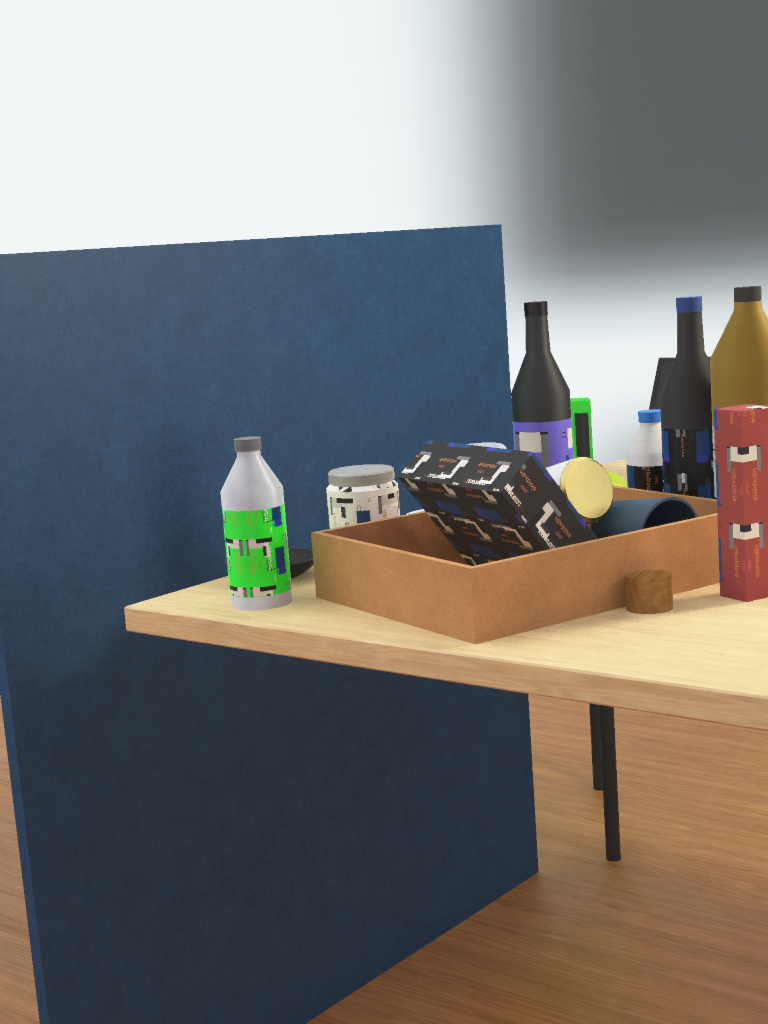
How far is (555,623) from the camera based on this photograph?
1512 millimetres

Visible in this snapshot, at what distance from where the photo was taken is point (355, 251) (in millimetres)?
2356

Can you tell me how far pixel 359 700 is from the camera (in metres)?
2.423

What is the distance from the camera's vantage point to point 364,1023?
2350mm

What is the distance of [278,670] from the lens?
7.450ft

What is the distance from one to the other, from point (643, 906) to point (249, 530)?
4.534ft

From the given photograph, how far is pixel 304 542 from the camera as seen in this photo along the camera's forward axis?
230.0 centimetres

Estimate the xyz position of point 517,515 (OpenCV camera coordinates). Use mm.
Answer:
(138, 4, 1557)

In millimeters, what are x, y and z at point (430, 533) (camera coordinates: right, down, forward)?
(55, 25, 1776)

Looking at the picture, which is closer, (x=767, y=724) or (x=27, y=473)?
(x=767, y=724)

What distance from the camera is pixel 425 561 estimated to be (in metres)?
1.509

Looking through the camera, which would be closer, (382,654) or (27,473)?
(382,654)

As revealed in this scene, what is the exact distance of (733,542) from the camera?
60.92 inches

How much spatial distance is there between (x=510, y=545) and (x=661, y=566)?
0.163m

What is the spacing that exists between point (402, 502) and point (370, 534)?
75.4 centimetres

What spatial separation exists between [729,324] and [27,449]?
86.8 cm

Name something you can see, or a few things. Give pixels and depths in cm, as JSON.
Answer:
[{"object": "box", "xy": [742, 500], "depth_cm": 152.6}]

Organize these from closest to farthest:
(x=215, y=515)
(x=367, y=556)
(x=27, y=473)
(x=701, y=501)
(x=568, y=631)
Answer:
(x=568, y=631), (x=367, y=556), (x=701, y=501), (x=27, y=473), (x=215, y=515)
